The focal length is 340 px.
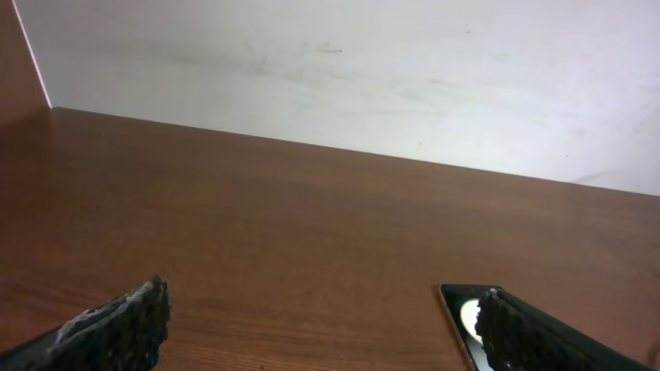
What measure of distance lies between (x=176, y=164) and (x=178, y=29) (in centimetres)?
23.6

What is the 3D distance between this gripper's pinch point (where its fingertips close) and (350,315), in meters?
0.23

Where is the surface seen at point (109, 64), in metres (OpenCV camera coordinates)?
(-0.397, -0.219, 0.596)

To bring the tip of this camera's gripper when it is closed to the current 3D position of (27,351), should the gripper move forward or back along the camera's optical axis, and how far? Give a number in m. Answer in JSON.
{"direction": "back", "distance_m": 0.037}

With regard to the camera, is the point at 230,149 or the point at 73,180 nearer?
the point at 73,180

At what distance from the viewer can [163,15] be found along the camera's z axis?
54.9 cm

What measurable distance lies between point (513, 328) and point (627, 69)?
65.3 cm

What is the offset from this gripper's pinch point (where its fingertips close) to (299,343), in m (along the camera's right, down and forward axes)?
(-0.024, 0.095, 0.178)

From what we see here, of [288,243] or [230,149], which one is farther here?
[230,149]

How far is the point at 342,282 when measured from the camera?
1.109 ft

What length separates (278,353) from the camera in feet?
0.86

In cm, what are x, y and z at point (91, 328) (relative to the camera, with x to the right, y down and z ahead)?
(-4.8, 2.9, 6.7)

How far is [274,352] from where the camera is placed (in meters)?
0.26

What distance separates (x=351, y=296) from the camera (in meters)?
0.32

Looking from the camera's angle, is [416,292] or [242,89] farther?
[242,89]

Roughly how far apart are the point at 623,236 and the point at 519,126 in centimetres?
22.7

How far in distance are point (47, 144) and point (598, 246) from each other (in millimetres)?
821

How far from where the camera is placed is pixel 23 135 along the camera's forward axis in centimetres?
52.9

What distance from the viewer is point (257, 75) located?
22.89 inches

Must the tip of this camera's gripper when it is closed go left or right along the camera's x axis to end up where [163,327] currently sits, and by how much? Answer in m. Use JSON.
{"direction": "left", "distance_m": 0.046}

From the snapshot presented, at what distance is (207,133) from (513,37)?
1.774ft

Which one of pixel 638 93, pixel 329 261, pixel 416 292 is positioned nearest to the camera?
pixel 416 292

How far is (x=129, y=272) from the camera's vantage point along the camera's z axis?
12.48 inches

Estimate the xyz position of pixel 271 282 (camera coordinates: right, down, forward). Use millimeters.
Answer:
(-57, 94, 326)

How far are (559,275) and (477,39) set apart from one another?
1.194 feet

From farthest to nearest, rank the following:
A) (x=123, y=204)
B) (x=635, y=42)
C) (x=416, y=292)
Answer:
(x=635, y=42), (x=123, y=204), (x=416, y=292)

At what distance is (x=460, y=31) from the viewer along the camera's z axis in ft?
1.71
